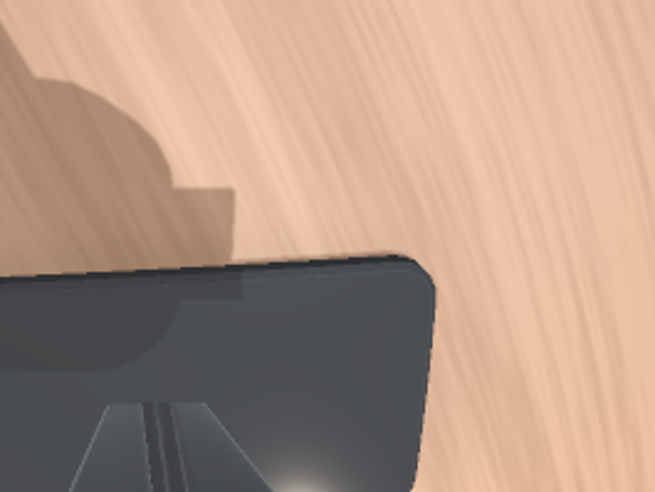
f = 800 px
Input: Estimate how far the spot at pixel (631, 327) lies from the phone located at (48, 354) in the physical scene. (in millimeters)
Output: 166 mm.
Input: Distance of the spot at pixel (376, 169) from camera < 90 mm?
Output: No.
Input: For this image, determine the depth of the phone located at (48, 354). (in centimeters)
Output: 18.0 cm.
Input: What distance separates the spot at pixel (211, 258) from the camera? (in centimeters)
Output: 19.1 cm.
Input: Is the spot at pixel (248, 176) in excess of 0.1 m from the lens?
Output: Yes.
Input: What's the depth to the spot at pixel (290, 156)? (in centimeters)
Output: 18.8 cm.
